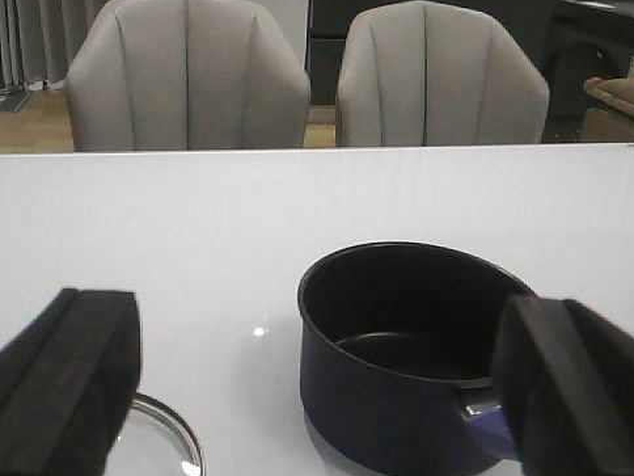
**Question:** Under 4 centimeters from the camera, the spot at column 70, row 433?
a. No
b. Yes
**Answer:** a

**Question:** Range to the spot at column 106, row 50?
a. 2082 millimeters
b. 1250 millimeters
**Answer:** b

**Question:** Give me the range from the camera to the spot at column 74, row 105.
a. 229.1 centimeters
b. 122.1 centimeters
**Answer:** b

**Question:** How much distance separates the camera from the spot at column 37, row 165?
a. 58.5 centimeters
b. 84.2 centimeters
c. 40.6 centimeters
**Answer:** b

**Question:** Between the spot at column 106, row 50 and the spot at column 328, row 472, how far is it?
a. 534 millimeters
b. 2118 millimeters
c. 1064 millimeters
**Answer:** c

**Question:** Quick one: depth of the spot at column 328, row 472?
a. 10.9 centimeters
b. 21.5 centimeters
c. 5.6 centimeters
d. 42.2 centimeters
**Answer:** d

